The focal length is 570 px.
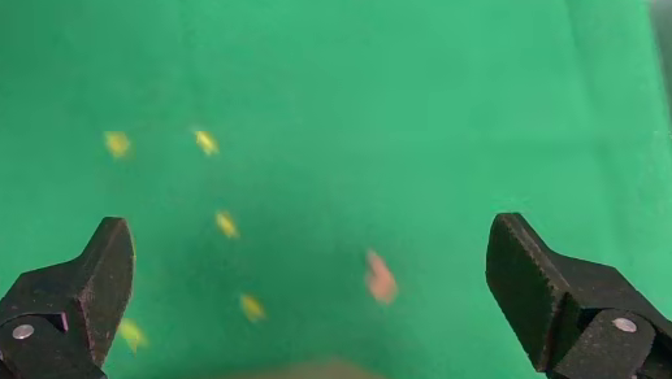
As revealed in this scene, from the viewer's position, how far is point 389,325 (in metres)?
0.416

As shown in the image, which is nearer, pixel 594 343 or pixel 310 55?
pixel 594 343

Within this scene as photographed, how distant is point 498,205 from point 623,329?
350 mm

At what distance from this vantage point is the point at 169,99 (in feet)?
1.334

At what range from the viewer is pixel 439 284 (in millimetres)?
428

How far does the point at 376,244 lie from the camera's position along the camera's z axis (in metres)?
0.423

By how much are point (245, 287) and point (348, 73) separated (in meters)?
0.179

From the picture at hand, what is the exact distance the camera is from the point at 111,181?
38.9 cm

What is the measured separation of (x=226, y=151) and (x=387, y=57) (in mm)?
145

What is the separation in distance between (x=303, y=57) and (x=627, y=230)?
28.5 cm

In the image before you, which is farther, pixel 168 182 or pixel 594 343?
pixel 168 182

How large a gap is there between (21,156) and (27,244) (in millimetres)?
63

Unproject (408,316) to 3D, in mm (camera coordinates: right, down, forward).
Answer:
(52, 93, 420)

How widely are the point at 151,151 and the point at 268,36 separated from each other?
0.124 metres

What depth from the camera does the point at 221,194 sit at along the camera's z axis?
1.326 ft

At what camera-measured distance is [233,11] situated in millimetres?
426

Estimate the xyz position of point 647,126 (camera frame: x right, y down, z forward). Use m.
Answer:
(0.249, -0.050, 0.484)

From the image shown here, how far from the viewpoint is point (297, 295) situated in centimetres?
40.5

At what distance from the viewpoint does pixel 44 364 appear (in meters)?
0.087

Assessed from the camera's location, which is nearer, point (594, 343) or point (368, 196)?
point (594, 343)

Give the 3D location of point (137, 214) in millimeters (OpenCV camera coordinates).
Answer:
(-141, 18, 389)
